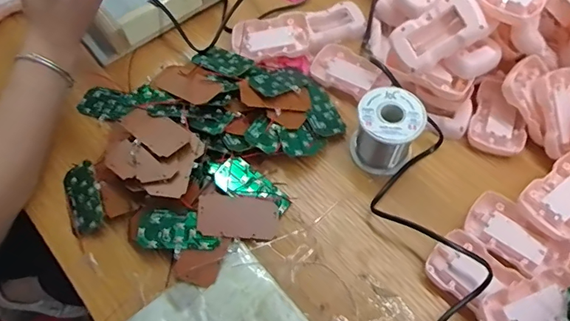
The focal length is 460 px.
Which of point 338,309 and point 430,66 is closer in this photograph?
point 338,309

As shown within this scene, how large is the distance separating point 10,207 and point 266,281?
254 millimetres

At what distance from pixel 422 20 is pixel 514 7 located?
0.270 ft

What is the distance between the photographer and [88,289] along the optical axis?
0.400 metres

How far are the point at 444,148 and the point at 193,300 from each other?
287mm

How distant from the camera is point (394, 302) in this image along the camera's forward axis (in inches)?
15.55

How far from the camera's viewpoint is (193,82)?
1.563 feet

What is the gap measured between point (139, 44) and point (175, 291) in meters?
0.302

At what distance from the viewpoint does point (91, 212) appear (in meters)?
0.433

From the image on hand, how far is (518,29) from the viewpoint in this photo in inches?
17.68

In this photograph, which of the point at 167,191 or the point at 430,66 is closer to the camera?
the point at 167,191

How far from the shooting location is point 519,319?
356mm

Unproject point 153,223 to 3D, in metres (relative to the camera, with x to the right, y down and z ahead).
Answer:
(-0.120, 0.058, 0.416)

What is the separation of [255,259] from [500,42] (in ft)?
1.092

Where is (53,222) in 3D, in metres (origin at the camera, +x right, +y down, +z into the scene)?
(-0.221, 0.059, 0.435)

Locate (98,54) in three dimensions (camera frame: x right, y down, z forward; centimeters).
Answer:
(-21.8, -12.4, 53.2)

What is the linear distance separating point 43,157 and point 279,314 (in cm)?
28.4

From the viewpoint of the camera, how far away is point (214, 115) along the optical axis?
1.524 ft

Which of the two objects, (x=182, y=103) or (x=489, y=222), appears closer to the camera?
(x=489, y=222)

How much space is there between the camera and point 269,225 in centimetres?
42.7

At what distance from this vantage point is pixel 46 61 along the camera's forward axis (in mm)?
454
